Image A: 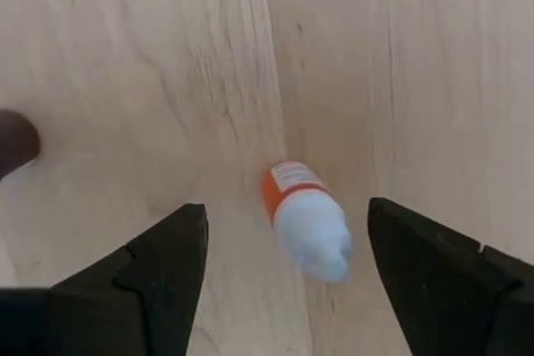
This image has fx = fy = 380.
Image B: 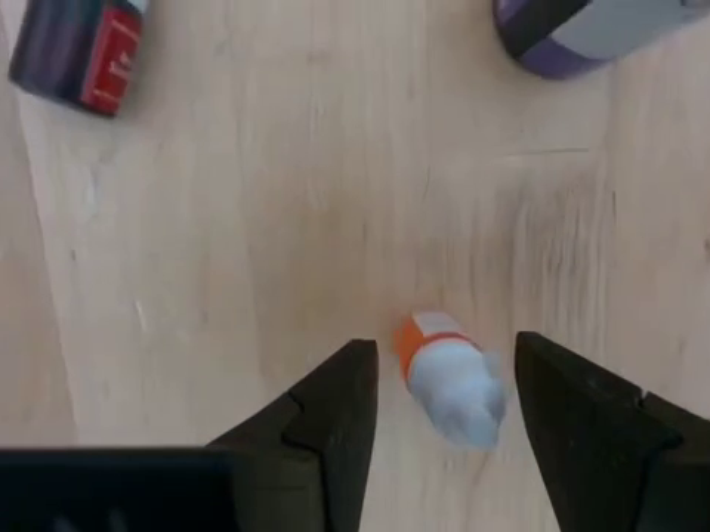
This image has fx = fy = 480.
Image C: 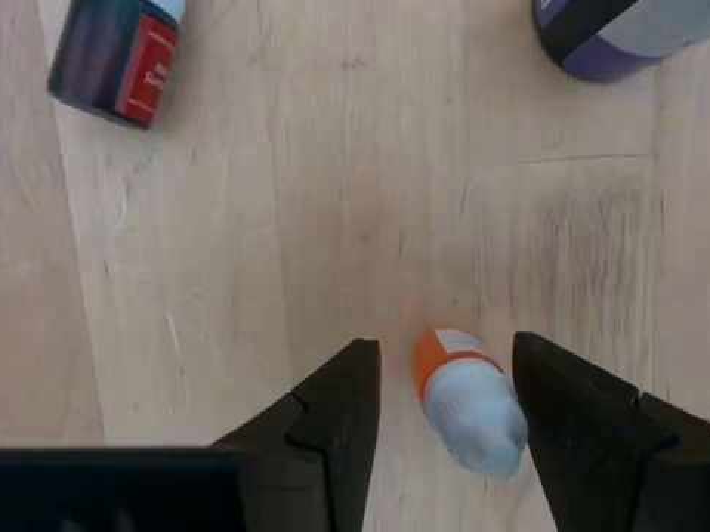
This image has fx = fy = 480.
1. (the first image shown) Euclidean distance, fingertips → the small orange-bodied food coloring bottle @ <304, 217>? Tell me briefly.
2.5 centimeters, roughly.
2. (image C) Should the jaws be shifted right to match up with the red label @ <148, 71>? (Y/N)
N.
